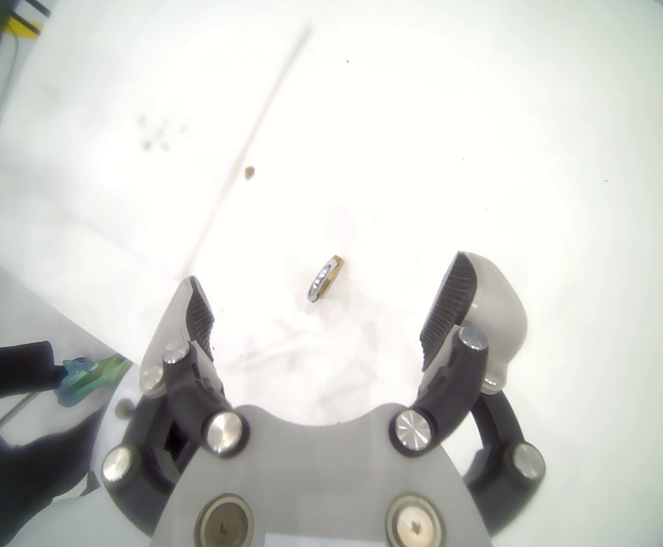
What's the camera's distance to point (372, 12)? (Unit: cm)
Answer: About 23.6 centimetres from the camera.
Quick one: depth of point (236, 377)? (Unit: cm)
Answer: Depth: 25.4 centimetres.
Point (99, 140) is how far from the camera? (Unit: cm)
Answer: Estimated at 27.5 centimetres.
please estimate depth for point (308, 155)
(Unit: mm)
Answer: Its depth is about 245 millimetres.
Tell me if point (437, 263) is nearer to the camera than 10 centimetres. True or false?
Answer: false
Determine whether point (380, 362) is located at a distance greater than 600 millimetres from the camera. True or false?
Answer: false
